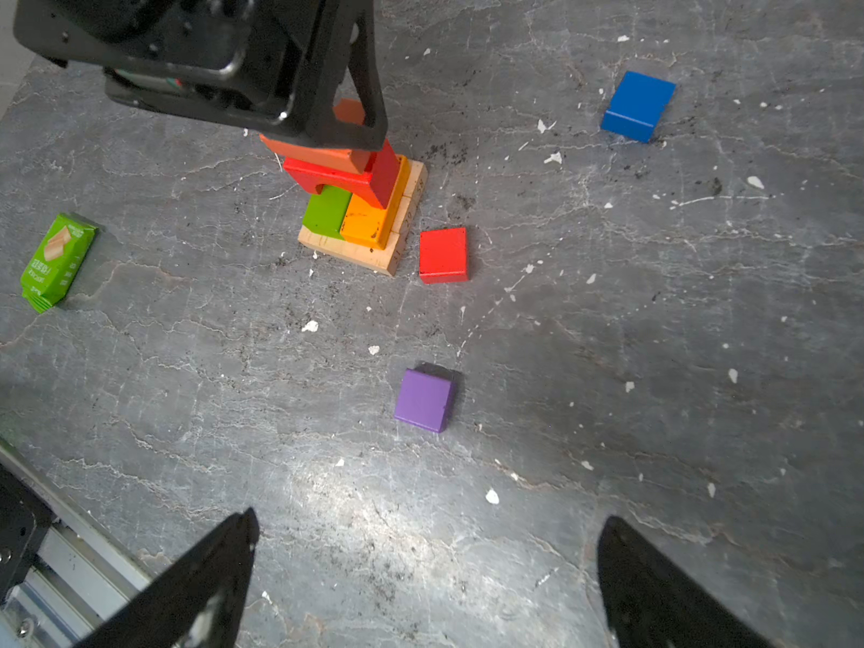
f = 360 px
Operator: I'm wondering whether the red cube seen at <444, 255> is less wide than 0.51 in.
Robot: No.
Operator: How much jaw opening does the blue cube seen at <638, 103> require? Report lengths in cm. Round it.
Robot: 3 cm.
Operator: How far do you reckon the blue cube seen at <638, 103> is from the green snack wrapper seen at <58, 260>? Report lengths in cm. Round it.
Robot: 47 cm.
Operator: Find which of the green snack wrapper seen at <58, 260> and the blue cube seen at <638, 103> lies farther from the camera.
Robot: The green snack wrapper.
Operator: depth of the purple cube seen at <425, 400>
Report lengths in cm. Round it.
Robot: 22 cm.
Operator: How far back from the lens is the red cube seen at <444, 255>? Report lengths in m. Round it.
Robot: 0.23 m.
